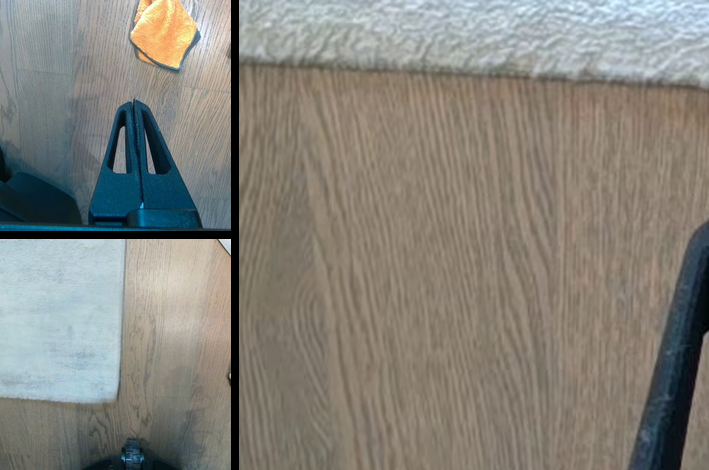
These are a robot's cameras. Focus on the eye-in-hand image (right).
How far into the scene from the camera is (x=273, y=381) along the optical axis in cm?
59.3

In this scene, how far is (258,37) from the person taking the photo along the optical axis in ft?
1.67

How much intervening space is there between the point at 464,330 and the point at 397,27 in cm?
16.2

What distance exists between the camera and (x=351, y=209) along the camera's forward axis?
0.54 meters

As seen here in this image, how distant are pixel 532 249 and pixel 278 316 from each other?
0.482 ft

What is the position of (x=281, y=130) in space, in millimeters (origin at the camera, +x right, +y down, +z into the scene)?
(-92, -51, 534)

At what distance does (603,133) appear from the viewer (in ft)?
1.62

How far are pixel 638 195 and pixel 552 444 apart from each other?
0.513 feet

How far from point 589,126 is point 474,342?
13.7 cm

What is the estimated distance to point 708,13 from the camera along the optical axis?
452 millimetres

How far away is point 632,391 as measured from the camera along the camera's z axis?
21.42 inches

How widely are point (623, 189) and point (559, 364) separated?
0.349 ft

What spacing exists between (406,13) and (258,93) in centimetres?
9.1

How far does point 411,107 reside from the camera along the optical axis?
514 millimetres

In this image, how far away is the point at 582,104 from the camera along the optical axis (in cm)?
49.3

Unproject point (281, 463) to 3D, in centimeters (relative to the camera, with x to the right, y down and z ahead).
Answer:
(-10.8, 13.4, 61.3)

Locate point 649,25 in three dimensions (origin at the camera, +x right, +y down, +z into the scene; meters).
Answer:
(0.081, -0.096, 0.461)

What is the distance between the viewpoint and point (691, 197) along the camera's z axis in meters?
0.50
